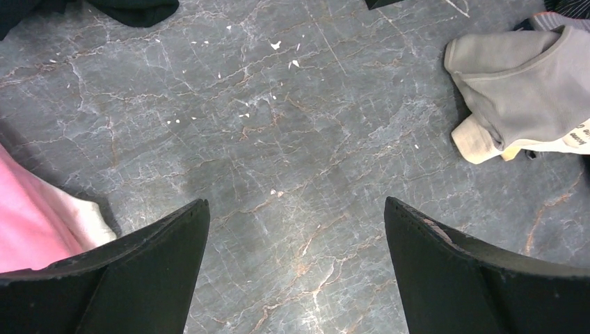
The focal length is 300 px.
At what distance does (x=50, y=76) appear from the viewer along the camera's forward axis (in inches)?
9.19

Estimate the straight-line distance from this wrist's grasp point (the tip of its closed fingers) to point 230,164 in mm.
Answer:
136

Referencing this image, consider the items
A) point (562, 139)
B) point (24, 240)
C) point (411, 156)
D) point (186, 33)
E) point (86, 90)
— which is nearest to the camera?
point (24, 240)

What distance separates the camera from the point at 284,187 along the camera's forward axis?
28.3 cm

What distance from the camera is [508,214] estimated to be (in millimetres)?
364

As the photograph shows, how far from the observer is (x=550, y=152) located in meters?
0.394

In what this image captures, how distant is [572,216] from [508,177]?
0.403 feet

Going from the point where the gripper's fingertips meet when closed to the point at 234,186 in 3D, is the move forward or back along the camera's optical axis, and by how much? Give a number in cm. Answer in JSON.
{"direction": "forward", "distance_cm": 12.0}

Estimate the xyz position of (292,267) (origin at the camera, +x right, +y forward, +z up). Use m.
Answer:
(-0.007, 0.280, -0.093)

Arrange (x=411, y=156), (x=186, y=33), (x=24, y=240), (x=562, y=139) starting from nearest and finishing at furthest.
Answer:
(x=24, y=240) → (x=186, y=33) → (x=411, y=156) → (x=562, y=139)

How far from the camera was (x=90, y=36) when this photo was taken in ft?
0.800

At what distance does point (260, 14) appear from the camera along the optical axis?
0.947 feet

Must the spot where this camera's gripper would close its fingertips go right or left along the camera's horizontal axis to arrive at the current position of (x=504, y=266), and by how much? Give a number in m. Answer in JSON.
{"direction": "right", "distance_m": 0.049}

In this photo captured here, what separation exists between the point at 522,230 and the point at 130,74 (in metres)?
0.462

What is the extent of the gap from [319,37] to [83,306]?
0.982 feet

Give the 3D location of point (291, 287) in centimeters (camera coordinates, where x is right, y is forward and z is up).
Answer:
(-0.7, 27.8, -11.1)

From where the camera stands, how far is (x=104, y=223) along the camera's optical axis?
0.224 m

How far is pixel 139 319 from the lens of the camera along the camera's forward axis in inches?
3.27

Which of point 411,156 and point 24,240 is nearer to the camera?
point 24,240

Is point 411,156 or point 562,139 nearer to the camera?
point 411,156

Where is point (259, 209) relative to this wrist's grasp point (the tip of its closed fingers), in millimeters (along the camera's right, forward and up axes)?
(-35, 125, -20)

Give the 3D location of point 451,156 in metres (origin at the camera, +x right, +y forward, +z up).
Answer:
(0.174, 0.344, 0.013)

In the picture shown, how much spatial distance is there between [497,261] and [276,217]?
0.219m

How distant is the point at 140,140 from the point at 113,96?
0.042m

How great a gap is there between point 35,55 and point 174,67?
101 mm

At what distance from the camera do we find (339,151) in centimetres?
30.2

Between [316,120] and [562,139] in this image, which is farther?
[562,139]
